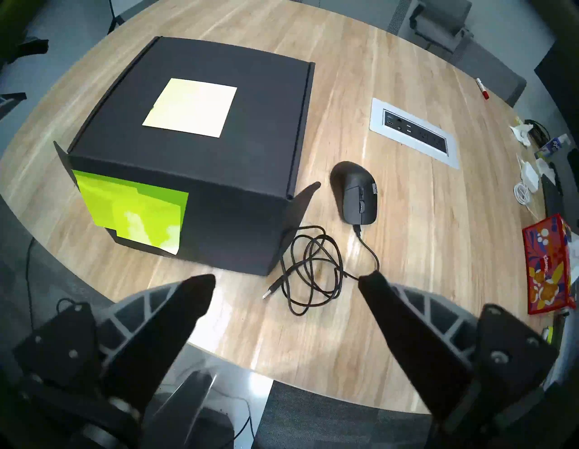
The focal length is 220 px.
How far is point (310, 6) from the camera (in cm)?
68.1
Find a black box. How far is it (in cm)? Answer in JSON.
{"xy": [238, 176], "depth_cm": 19.0}
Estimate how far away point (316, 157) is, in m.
0.408
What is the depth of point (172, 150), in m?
0.188
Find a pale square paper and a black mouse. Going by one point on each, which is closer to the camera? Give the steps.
Pale square paper: pixel (188, 106), depth ~ 21.0 cm
Black mouse: pixel (352, 184), depth ~ 35.2 cm
Comparison: 21.0 < 35.2
Answer: pale square paper
